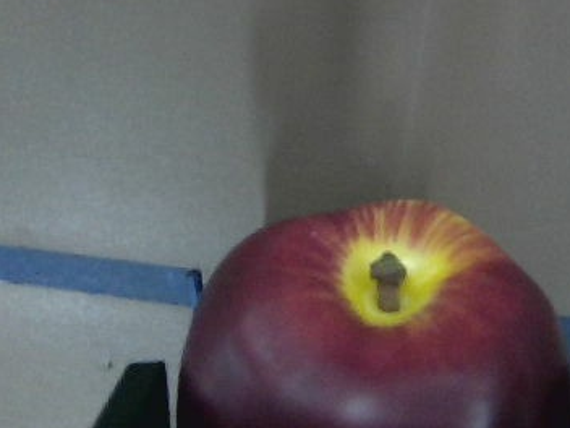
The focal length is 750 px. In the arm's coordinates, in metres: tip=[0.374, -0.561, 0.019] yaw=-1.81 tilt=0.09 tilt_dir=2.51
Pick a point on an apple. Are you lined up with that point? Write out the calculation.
Apple: pixel (371, 350)
Going straight down, the gripper lands at: (389, 323)
Error right in the picture ≈ -0.004 m
Error up in the picture ≈ 0.026 m (measured in the arm's xy plane; from this camera angle, the point appears below the landing spot)
Picture right, in the arm's axes = (cos(yaw), sin(yaw)) = (cos(-1.81), sin(-1.81)) = (-0.237, -0.972)
Picture up, in the arm's axes = (-sin(yaw), cos(yaw)) = (0.972, -0.237)
Move = error right × picture right + error up × picture up = -0.004 × (-0.237, -0.972) + 0.026 × (0.972, -0.237) = (0.026, -0.002) m
New position = tip + move = (0.374, -0.561) + (0.026, -0.002) = (0.400, -0.563) m
Length of the move = √(0.026² + (-0.002)²) = 0.026 m
Lined up (within 0.02 m)? 0.026 ≥ 0.02, so no
